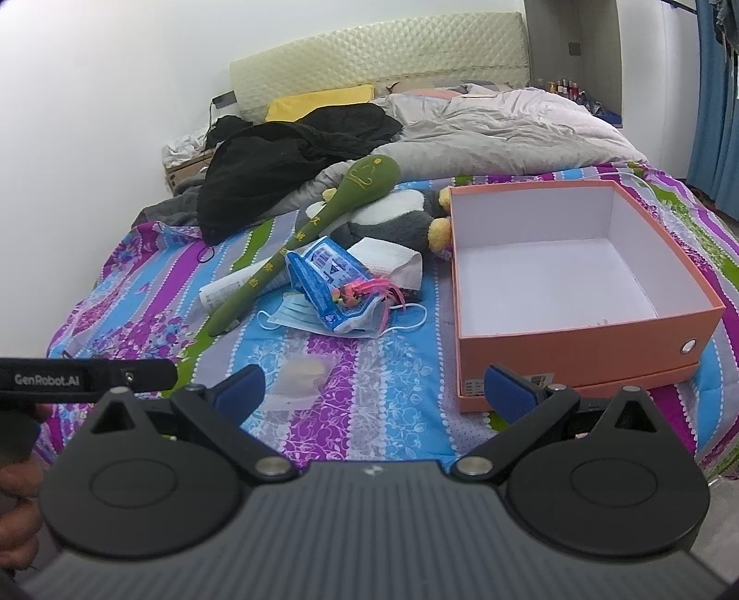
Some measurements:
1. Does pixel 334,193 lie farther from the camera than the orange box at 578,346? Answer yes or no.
yes
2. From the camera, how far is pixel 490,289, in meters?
Roughly 0.50 m from the viewpoint.
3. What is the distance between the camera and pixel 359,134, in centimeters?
101 cm or so.
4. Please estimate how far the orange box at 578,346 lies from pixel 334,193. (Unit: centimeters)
My estimate is 49 cm.
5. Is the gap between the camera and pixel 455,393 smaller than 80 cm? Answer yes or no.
yes
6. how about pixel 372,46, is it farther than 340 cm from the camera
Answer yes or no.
no
